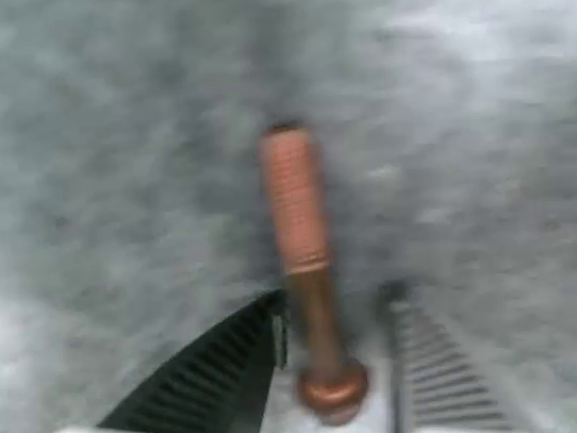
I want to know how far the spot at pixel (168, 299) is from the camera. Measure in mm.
133 mm
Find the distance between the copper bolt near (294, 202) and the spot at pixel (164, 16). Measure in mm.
47 mm
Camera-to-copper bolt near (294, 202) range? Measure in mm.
113 mm
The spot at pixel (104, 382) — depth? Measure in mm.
151 mm
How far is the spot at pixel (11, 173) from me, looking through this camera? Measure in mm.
117 mm
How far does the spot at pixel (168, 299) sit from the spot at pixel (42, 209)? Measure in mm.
39 mm
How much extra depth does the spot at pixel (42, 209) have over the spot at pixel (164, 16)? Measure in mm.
22 mm
